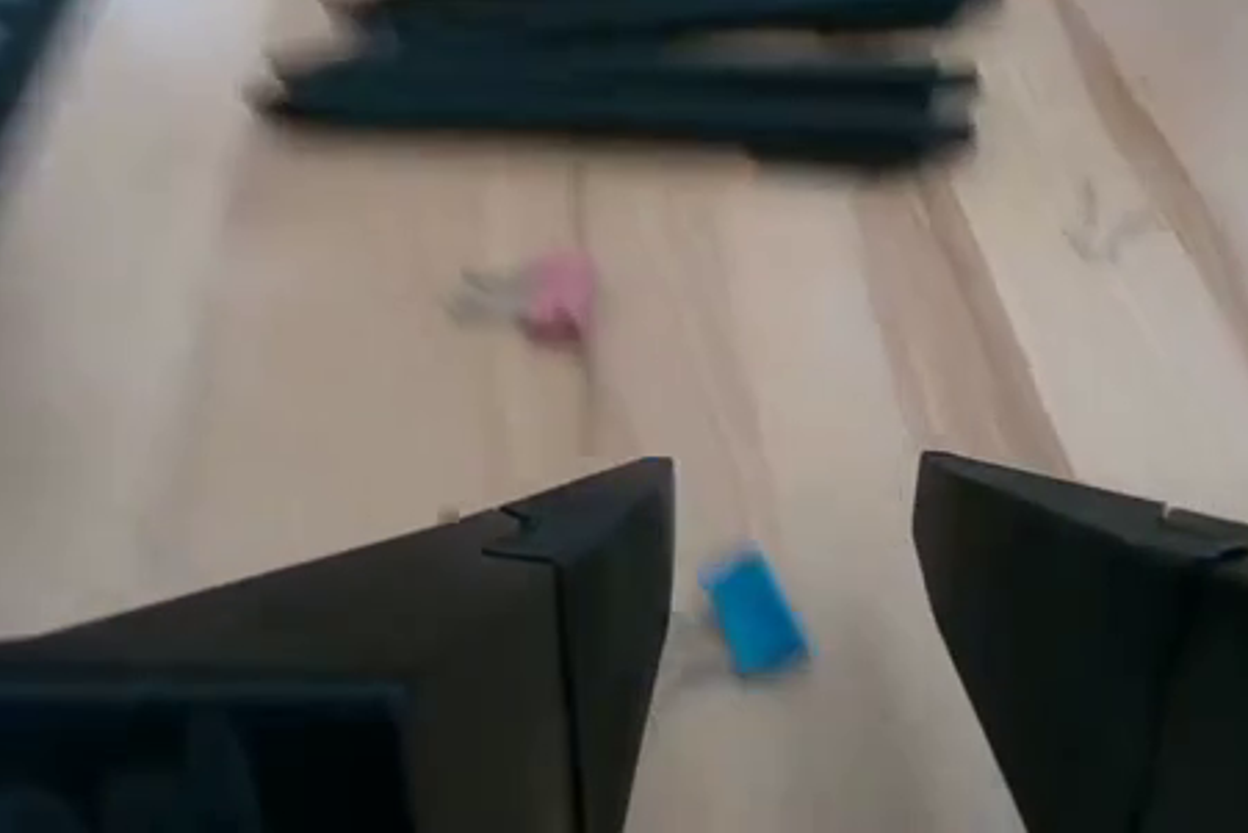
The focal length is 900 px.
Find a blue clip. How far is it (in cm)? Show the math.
Pixel: (751, 612)
Endpoints: (733, 557), (776, 674)
Apparent span = √((776 − 733)² + (674 − 557)²) = 125 px
Actual span ≈ 1.7 cm
Depth = focal length × actual span ÷ apparent span = 900 × 1.7 ÷ 125 = 12.2 cm
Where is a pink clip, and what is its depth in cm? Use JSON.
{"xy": [549, 297], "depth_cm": 15.7}
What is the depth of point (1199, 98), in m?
0.191
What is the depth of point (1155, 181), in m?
0.177
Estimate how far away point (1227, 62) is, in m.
0.198
